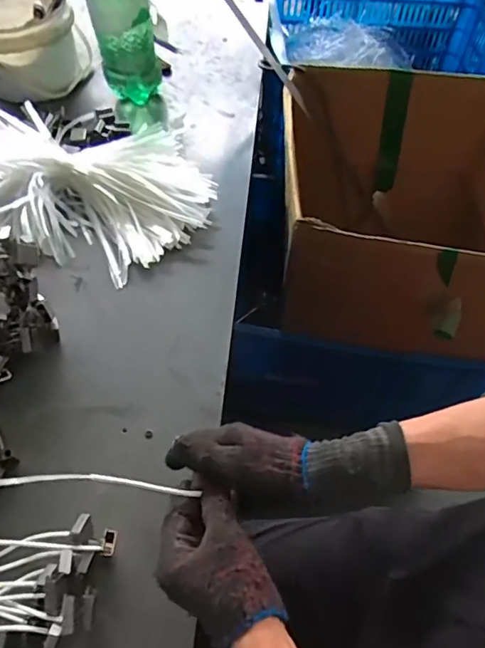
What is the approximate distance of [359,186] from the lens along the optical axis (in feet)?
4.262

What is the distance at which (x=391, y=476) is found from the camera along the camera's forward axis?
442mm

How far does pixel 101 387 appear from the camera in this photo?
0.683 meters

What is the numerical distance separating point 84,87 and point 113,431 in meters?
0.824

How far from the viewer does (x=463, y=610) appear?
1.411 feet

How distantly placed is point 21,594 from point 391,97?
110.8 cm

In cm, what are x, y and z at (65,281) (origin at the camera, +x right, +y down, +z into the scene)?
(-26.1, -6.2, 81.2)

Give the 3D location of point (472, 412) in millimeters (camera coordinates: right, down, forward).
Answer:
(209, 80, 457)

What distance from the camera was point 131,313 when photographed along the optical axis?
76.2 cm

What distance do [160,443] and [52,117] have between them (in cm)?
69.6

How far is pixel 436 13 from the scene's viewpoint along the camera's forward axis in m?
1.554

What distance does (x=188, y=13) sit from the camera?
4.228 ft

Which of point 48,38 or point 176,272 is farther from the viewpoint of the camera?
point 48,38

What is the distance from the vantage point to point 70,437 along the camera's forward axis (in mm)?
653

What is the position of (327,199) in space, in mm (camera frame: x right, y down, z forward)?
(218, -311, 1321)

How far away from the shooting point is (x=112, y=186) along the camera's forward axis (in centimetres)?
86.0

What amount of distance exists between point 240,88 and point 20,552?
0.936 metres

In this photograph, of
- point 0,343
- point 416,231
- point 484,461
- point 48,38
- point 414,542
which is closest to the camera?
point 484,461

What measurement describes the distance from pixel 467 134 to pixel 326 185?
13.32 inches

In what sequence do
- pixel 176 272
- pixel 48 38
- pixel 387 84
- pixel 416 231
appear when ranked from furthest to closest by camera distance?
1. pixel 416 231
2. pixel 387 84
3. pixel 48 38
4. pixel 176 272

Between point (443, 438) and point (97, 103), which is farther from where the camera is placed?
point (97, 103)

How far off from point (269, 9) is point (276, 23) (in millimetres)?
43

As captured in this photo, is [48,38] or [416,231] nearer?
[48,38]
